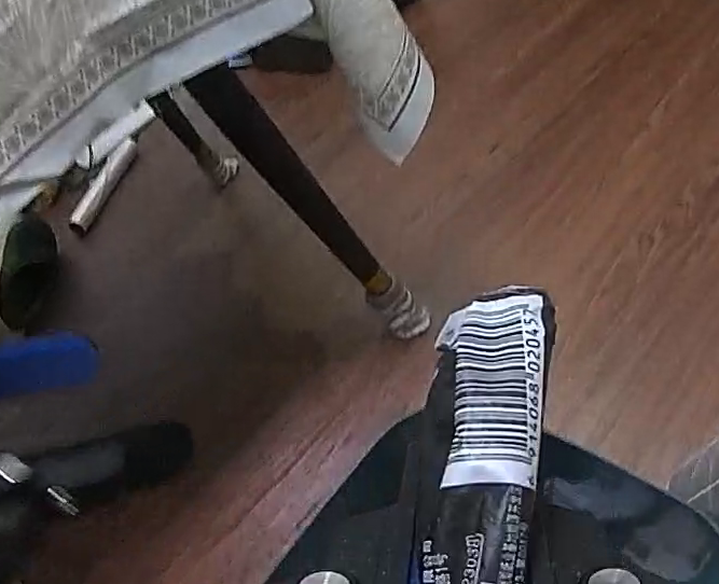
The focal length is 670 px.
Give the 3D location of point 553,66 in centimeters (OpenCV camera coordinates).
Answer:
(32.9, -39.6, 107.1)

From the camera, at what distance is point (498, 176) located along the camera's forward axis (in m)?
0.93

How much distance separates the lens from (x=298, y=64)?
53.21 inches

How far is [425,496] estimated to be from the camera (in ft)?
0.31

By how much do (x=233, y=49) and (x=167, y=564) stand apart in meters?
0.59

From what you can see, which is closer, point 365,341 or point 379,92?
point 379,92

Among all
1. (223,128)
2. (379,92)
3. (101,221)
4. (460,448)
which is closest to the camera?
(460,448)

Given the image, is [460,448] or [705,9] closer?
[460,448]

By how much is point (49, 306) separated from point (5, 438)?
276mm

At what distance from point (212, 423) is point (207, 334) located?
0.508ft

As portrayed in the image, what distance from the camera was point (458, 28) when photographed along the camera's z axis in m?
1.26

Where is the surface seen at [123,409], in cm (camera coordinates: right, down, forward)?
(-34.4, 16.7, 90.4)

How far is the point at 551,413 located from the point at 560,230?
266 mm

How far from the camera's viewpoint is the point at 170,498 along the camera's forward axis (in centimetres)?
78.0

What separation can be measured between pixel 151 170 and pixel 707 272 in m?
1.07

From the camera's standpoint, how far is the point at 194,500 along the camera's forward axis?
30.10 inches

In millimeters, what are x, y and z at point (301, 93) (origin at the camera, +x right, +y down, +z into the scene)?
(-126, -401, 1303)

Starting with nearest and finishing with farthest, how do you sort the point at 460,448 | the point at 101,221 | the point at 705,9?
the point at 460,448, the point at 705,9, the point at 101,221

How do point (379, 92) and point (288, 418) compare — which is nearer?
point (379, 92)

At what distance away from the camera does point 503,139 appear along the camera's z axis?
98.1 cm

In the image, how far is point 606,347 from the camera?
0.69 meters

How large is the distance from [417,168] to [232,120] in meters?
0.47

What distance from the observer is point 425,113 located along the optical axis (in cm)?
50.7
